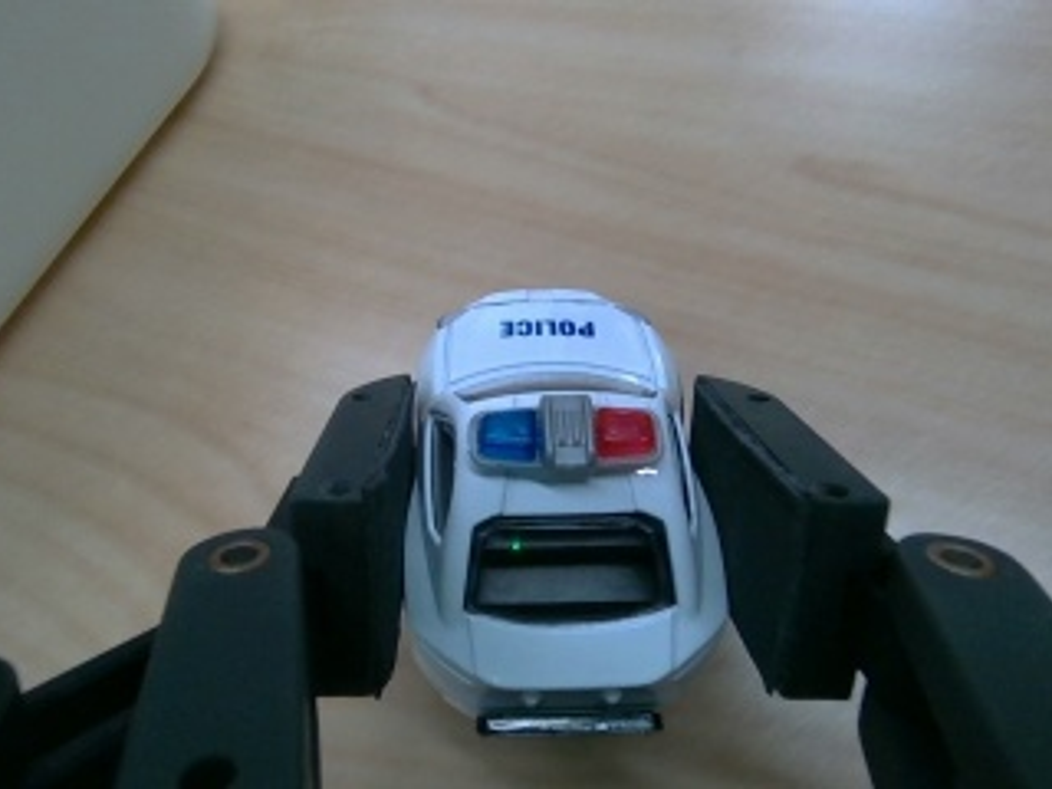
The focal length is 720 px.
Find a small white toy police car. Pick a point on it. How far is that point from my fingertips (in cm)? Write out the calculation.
Where the fingertips would meet: pixel (547, 448), depth ≈ 11.2 cm
Small white toy police car: pixel (563, 547), depth ≈ 7.6 cm
Forward = object depth - fingertip depth = 7.6 - 11.2 = -3.6 cm
Right of the fingertips ≈ -0.1 cm
Down from the fingertips ≈ 0.8 cm
Distance = sqrt(forward^2 + right^2 + down^2) = sqrt((-3.6)^2 + (-0.1)^2 + 0.8^2) = 3.7 cm
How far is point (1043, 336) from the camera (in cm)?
12.9
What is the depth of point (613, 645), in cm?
7.2
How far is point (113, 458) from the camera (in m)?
0.147
